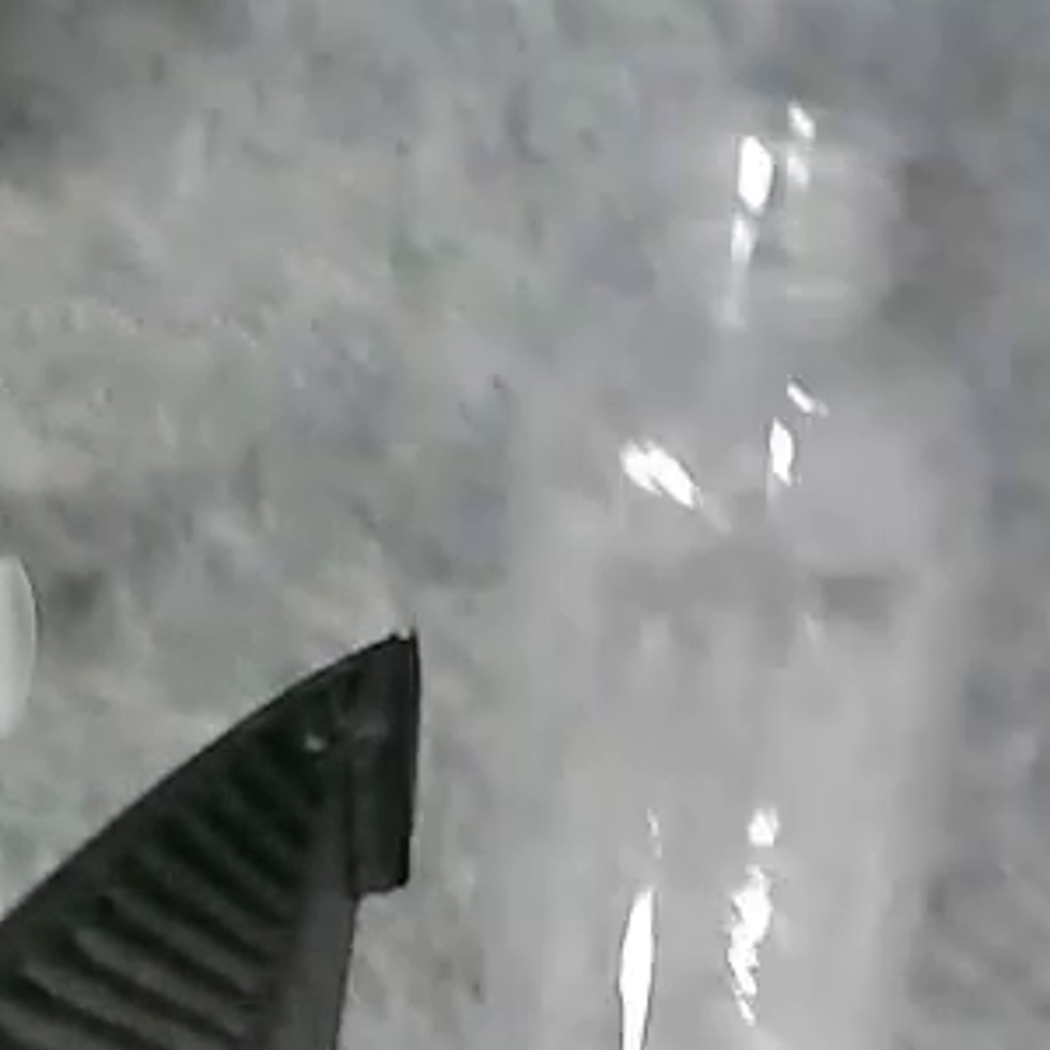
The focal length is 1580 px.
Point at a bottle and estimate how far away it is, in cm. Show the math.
Position in the image: (754, 488)
Edges: (516, 684), (949, 714)
Size in pixels = √((949 - 516)² + (714 - 684)²) = 434 px
Physical size ≈ 5.0 cm
Depth = focal length × physical size / size in pixels = 1580 × 5.0 / 434 = 18.2 cm
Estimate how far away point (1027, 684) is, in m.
0.180
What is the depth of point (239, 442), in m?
0.167
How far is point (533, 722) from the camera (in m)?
0.181
